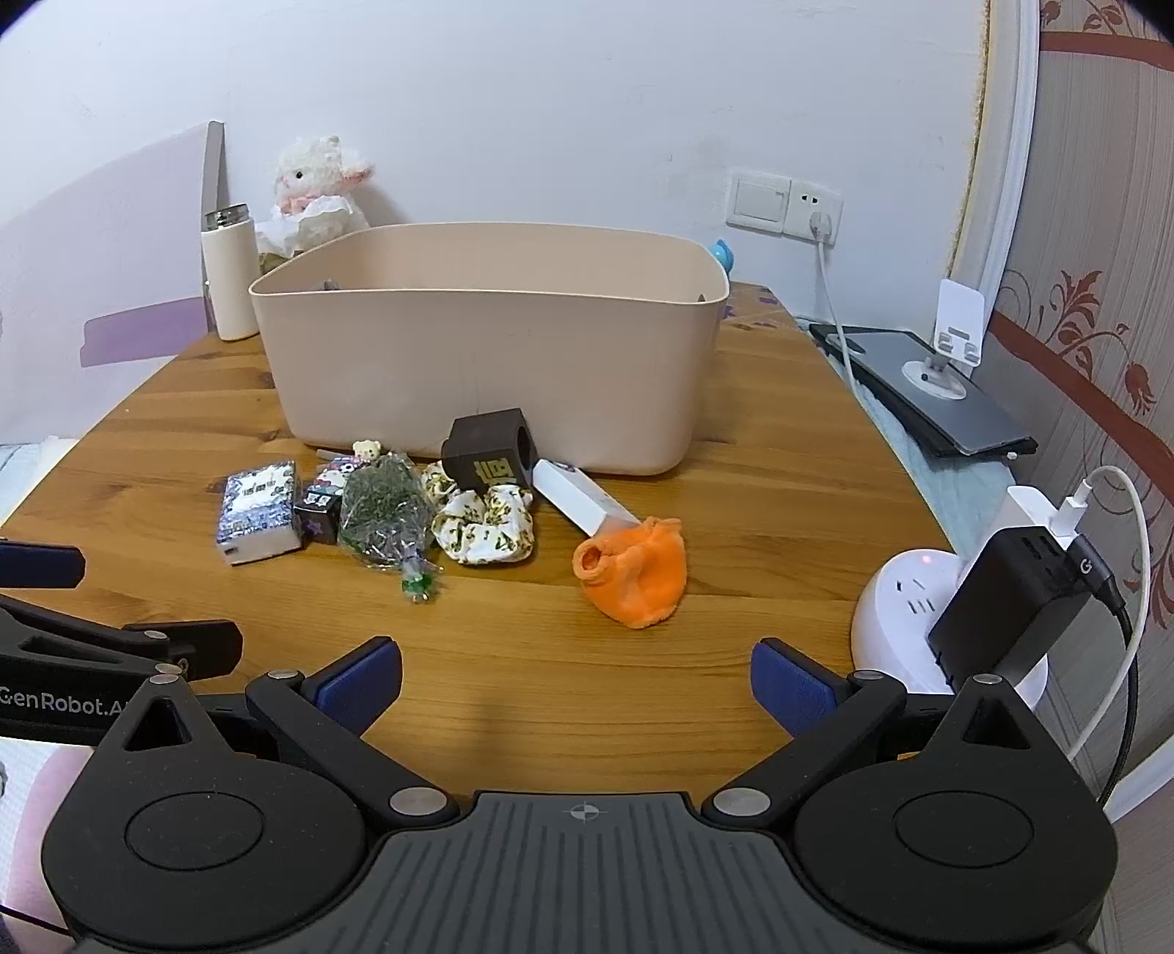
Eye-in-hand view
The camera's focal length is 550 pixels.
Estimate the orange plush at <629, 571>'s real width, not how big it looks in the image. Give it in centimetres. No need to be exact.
5 cm
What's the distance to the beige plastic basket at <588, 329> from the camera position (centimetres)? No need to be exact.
27 cm
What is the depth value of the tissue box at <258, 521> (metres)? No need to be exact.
0.26 m
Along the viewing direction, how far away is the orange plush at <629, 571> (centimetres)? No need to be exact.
26 cm
